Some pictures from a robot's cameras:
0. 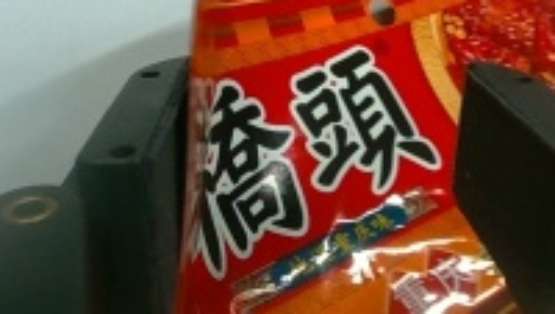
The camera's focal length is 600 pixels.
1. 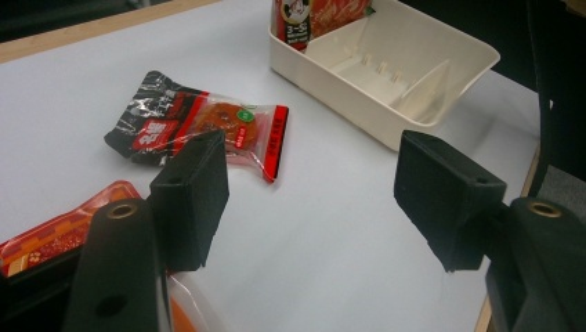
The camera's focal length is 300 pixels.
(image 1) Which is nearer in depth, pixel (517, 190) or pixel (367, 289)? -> pixel (367, 289)
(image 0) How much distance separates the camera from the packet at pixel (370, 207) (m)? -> 0.124
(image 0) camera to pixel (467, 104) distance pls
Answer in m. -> 0.103
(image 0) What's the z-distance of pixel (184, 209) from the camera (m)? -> 0.100
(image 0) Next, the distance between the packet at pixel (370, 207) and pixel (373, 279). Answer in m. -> 0.016
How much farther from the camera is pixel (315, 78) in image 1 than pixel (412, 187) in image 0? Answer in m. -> 0.209
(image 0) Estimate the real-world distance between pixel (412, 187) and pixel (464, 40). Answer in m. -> 0.049
